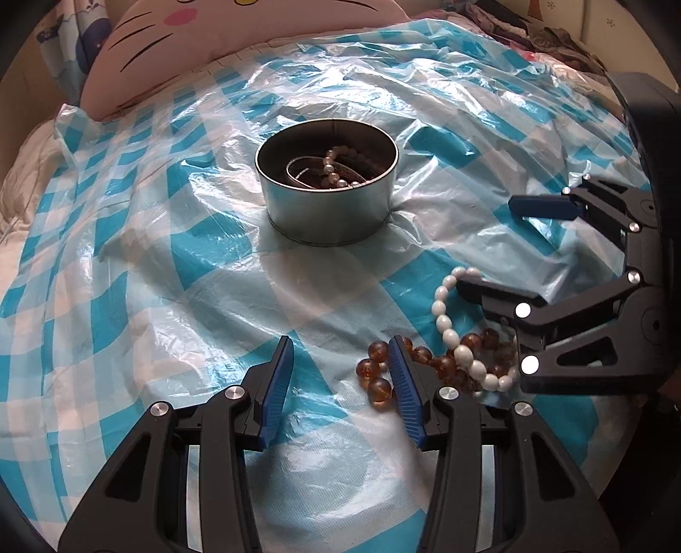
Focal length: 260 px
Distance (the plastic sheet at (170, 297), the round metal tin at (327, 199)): 12.2 centimeters.
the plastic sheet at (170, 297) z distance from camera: 15.0 centimeters.
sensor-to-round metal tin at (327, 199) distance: 14.3 centimeters.
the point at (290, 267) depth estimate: 15.9 centimeters.
